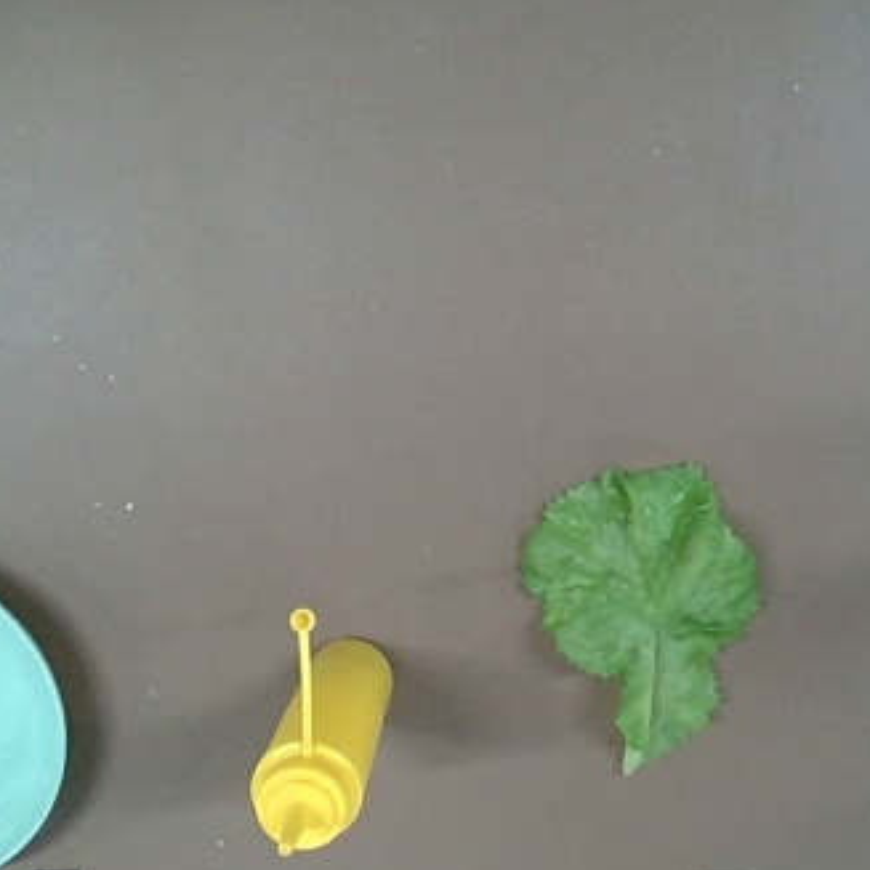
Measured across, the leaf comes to 0.112 m.
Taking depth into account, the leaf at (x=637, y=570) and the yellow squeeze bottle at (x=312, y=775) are 0.293 m apart.
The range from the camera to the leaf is 0.544 m.
